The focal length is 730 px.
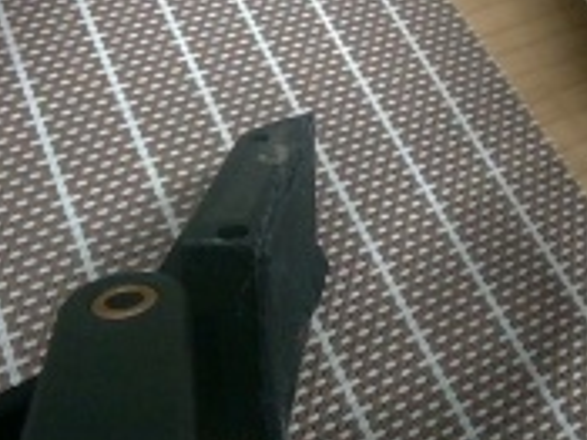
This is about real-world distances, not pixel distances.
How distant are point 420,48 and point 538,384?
2.44 inches

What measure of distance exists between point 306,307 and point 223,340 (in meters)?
0.019

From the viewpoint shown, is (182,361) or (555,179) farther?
(555,179)

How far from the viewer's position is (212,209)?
0.078 meters

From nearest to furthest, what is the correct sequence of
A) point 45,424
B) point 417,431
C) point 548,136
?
point 45,424 → point 417,431 → point 548,136

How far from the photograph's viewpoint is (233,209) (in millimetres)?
77

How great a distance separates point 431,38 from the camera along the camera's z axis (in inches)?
5.14

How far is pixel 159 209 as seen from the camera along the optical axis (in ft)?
0.370

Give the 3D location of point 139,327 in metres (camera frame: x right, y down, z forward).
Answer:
(-0.013, 0.009, 0.066)

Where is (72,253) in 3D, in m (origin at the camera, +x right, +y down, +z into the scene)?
(-0.031, 0.004, 0.109)

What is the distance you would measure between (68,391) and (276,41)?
8.3 cm

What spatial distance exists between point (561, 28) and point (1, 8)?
0.101 m

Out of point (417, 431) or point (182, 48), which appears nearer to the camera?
point (417, 431)

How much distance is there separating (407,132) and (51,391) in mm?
78

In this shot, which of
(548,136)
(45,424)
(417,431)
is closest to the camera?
(45,424)

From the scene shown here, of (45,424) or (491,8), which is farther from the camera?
(491,8)

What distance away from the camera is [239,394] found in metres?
0.076

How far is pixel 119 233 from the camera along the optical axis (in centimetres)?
11.1

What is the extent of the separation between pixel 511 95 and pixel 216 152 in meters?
0.053

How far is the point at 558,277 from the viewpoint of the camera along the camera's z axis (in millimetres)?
111

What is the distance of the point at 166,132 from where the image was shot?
0.119m

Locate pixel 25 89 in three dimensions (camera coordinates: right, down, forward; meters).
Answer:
(-0.042, -0.021, 0.121)

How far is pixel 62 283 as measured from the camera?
0.107 meters
